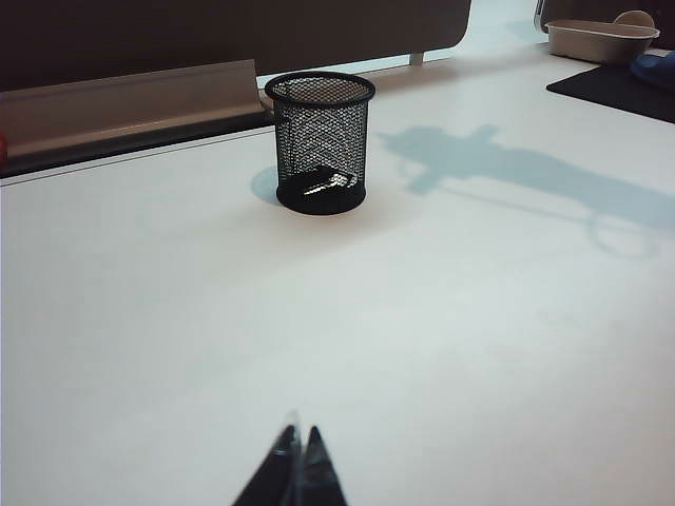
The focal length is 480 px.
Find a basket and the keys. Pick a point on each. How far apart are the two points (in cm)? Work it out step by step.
Basket: at (319, 142), depth ~ 38.7 cm
Keys: at (328, 185), depth ~ 40.8 cm
Difference across the image ~ 3.2 cm
Depth difference = 40.8 - 38.7 = 2.1 cm
Total distance = sqrt(difference across the image**2 + depth difference**2) = sqrt(3.2**2 + 2.1**2) = 3.8 cm
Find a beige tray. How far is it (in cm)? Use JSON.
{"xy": [601, 40], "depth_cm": 83.2}
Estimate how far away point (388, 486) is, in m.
0.219
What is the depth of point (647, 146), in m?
0.551
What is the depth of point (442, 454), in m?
0.232
